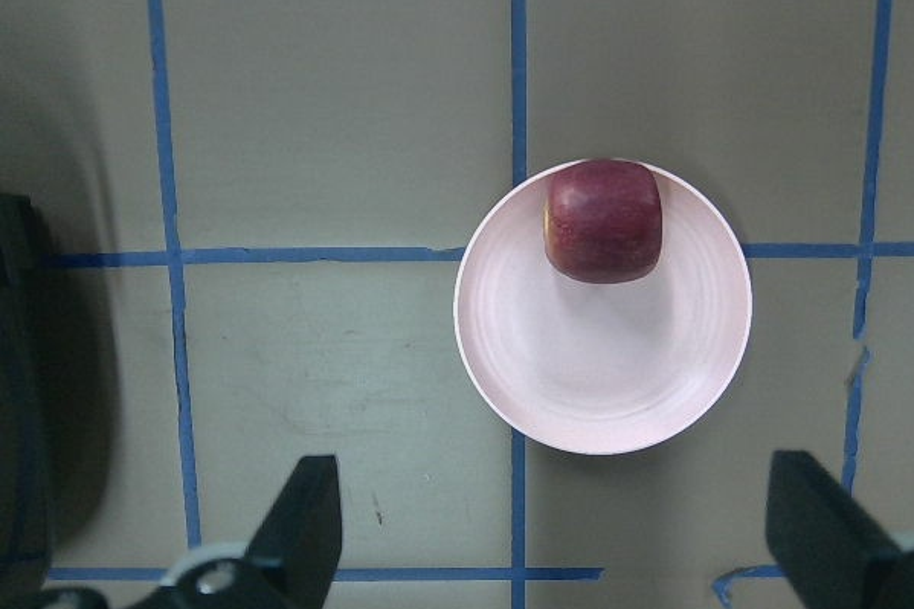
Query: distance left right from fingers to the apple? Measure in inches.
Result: Right by 1.7 inches
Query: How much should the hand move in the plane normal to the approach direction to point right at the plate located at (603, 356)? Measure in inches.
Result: Right by 2.1 inches / down by 2.8 inches
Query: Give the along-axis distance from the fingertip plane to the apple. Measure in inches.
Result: About 10.5 inches
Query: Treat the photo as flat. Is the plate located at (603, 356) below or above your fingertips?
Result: Above
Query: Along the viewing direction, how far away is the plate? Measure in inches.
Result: About 19.6 inches
